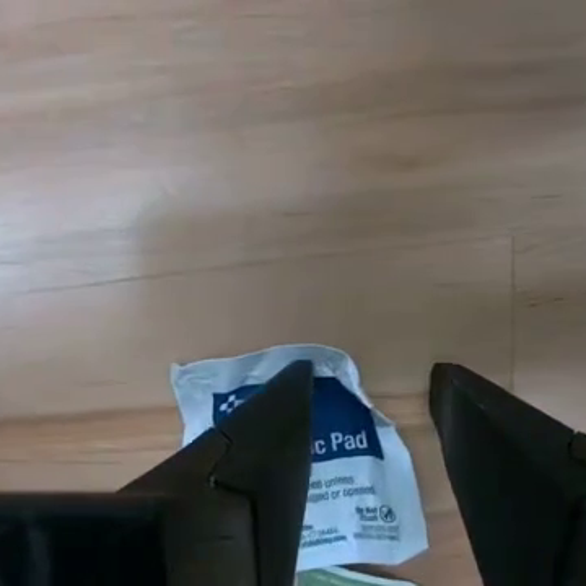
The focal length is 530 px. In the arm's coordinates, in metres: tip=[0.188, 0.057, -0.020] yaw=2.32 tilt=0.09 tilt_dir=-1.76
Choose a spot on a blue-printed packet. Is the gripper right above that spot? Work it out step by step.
Blue-printed packet: at (363, 513)
Going straight down, the gripper lands at: (374, 389)
Error right in the image ≈ -0.002 m
Error up in the image ≈ -0.023 m
Image right, in the arm's axes = (cos(yaw), sin(yaw)) = (cos(2.32), sin(2.32)) = (-0.681, 0.732)
Image up, in the arm's axes = (-sin(yaw), cos(yaw)) = (-0.732, -0.681)
Move = error right × image right + error up × image up = -0.002 × (-0.681, 0.732) + (-0.023) × (-0.732, -0.681) = (0.018, 0.014) m
Goal = tip + move = (0.188, 0.057) + (0.018, 0.014) = (0.206, 0.071) m
Length of the move = √(0.018² + 0.014²) = 0.023 m
Lined up (within 0.02 m)? 0.023 ≥ 0.02, so no
